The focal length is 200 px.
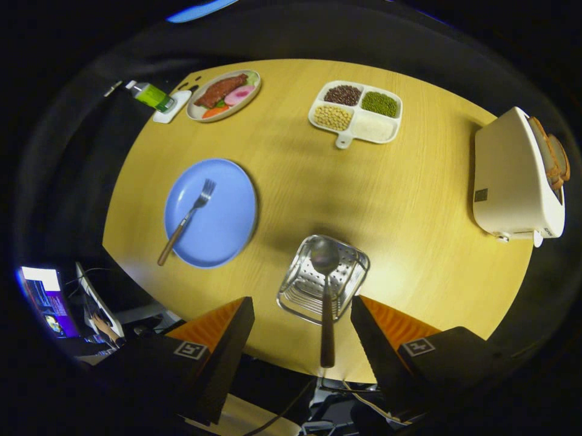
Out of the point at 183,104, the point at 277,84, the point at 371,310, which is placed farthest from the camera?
the point at 183,104

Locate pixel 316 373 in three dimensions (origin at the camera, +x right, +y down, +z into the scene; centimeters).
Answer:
(3.9, 31.7, 24.5)

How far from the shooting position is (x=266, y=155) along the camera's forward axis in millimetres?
336

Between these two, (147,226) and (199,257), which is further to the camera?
(147,226)

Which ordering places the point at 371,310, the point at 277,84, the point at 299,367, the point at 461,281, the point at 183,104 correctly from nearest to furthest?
1. the point at 371,310
2. the point at 461,281
3. the point at 299,367
4. the point at 277,84
5. the point at 183,104

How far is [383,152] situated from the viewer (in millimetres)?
286

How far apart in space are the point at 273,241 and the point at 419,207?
0.775ft

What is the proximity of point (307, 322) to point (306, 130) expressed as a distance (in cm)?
37.3

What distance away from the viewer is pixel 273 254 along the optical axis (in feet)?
0.99

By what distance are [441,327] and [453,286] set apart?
3.44 inches

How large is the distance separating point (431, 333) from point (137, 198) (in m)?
0.61

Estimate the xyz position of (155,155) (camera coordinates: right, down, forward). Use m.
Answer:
(-0.371, -0.199, 0.424)

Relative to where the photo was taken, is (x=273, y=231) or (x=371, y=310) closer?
(x=371, y=310)

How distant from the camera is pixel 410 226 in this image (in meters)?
0.26

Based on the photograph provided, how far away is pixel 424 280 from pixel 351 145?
0.907 feet

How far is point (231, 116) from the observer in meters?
0.38

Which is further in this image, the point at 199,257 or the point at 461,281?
the point at 199,257

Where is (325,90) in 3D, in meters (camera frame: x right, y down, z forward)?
(0.063, -0.298, 0.319)

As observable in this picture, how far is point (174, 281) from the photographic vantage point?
0.34m

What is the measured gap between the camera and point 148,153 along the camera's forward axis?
1.434ft

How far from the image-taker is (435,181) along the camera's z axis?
0.26 m

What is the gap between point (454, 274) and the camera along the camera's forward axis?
0.22 meters

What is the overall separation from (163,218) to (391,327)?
45.2 centimetres
